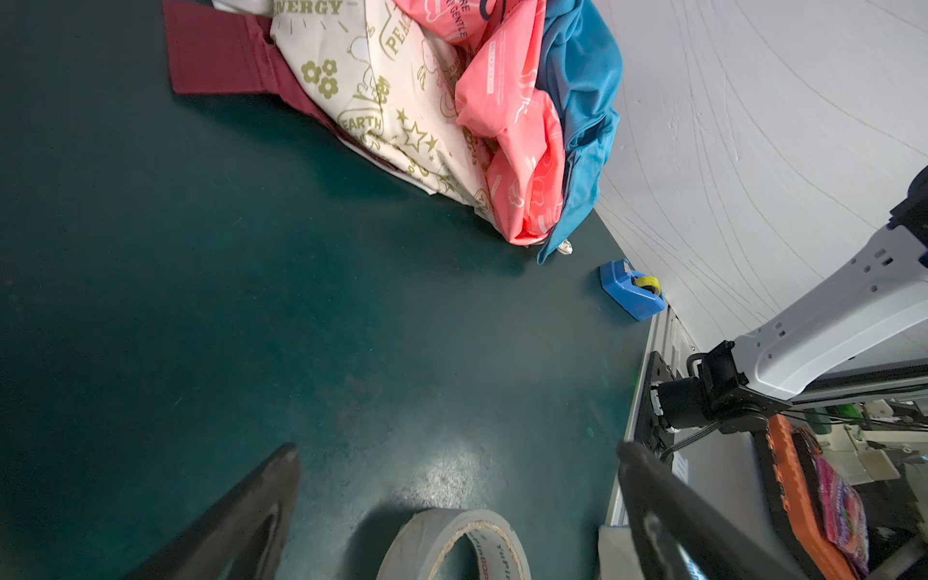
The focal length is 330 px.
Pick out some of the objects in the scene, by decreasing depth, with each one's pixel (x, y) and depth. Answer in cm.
- blue fabric bag: [580, 65]; 32.2 cm
- coral red plastic bag: [497, 97]; 29.9 cm
- cream printed fabric bag: [389, 81]; 27.5 cm
- dark red cloth: [211, 51]; 25.7 cm
- white tape roll: [419, 549]; 18.9 cm

